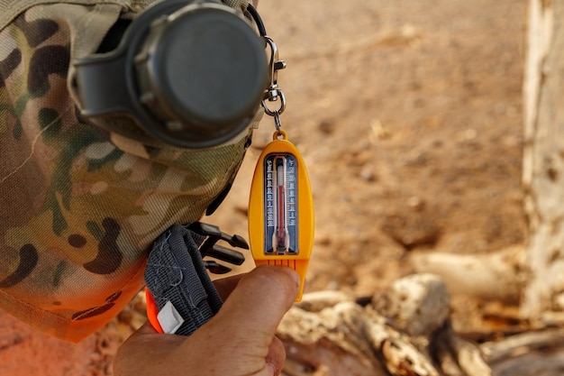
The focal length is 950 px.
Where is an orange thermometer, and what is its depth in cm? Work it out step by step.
Location: (281, 209)
Opposite edges: (277, 132), (295, 299)
Span in pixels = √((295 − 277)² + (299 − 132)²) = 168 px
Actual span ≈ 7.9 cm
Depth = focal length × actual span / span in pixels = 950 × 7.9 / 168 = 44.7 cm
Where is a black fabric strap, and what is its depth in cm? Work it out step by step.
Location: (182, 278)
Opposite edges: (166, 231), (197, 327)
Span in pixels = √((197 − 166)² + (327 − 231)²) = 101 px
Actual span ≈ 4.6 cm
Depth = focal length × actual span / span in pixels = 950 × 4.6 / 101 = 43.3 cm
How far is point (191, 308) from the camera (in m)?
0.421
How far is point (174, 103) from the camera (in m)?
0.365
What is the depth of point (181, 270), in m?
0.426
